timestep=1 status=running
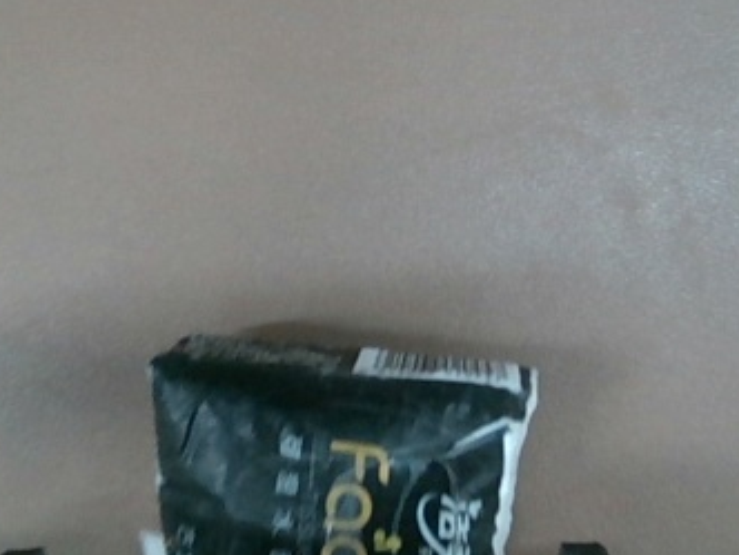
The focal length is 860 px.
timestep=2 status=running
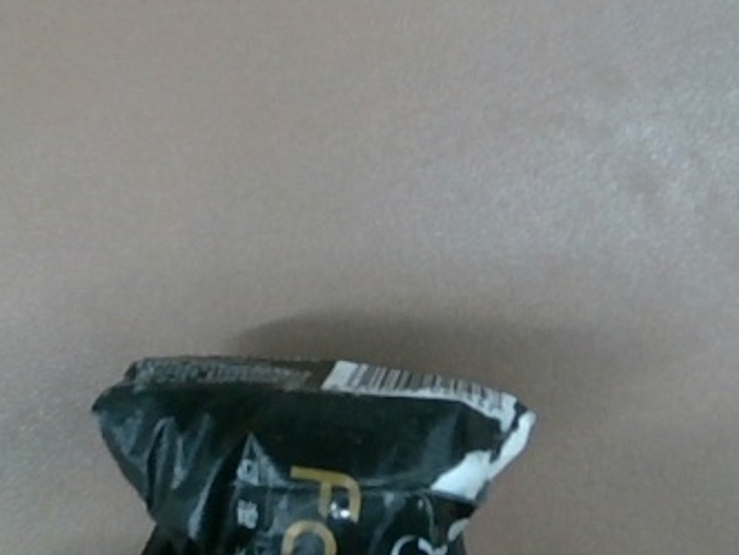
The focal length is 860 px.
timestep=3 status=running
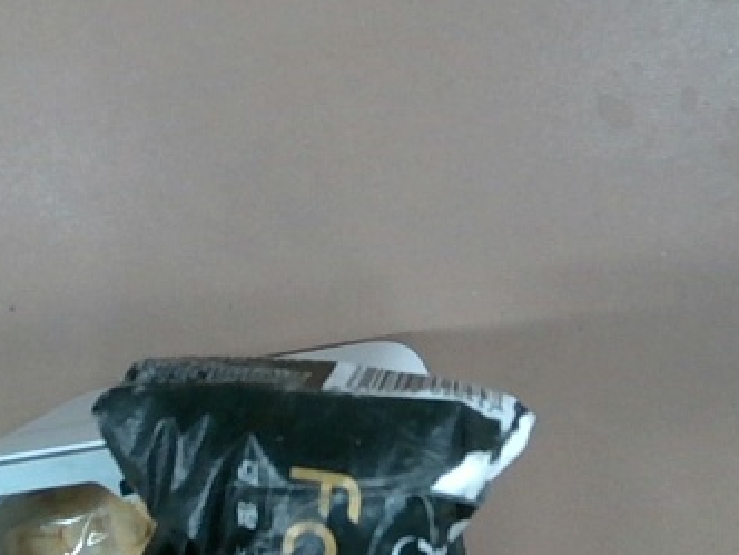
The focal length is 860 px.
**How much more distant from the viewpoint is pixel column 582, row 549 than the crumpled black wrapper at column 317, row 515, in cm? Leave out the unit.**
21

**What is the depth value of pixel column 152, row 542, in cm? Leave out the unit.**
15

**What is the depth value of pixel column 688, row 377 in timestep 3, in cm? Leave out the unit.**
33

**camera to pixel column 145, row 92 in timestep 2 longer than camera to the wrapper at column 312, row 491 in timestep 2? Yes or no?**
Yes

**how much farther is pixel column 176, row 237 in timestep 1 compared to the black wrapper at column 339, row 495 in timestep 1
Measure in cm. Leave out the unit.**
4

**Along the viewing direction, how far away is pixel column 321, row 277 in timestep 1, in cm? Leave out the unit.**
20

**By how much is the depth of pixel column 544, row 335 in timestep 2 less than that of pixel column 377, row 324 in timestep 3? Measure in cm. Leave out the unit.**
16

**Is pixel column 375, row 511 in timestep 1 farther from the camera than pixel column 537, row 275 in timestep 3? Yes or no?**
No

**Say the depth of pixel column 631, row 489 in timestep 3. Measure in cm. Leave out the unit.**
33

